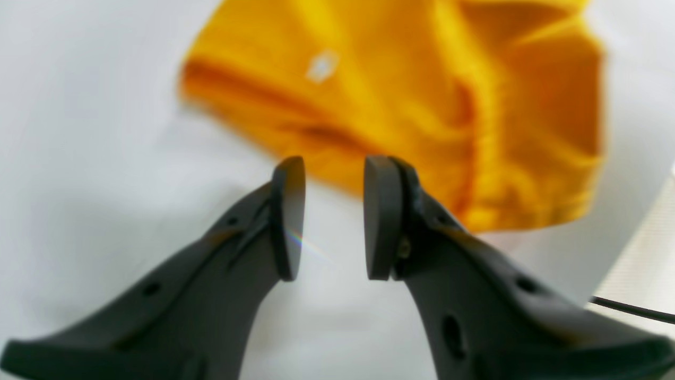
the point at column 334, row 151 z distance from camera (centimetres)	20
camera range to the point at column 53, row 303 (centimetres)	20
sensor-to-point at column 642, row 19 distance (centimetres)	21
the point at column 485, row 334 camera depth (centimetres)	6
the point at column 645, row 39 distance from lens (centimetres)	21
